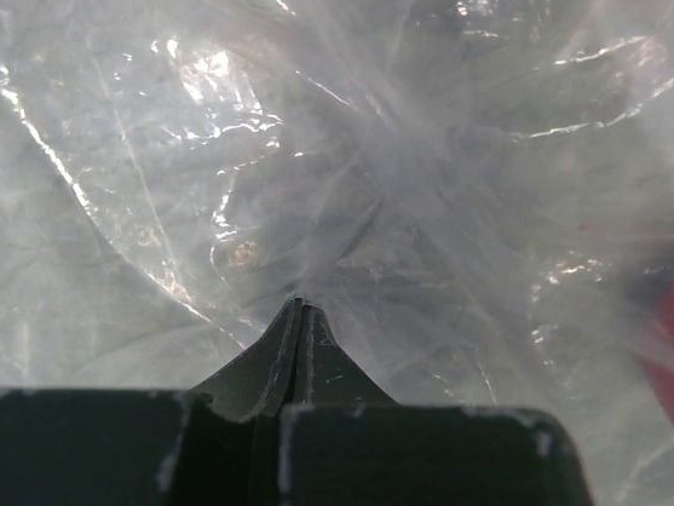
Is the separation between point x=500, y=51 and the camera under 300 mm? yes
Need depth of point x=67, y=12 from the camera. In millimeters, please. 124 mm
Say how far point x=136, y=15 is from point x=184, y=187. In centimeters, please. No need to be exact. 5 cm
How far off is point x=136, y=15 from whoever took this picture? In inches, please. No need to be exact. 5 in
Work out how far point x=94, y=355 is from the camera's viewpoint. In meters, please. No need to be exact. 0.16 m
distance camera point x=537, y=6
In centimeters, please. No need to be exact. 12 cm
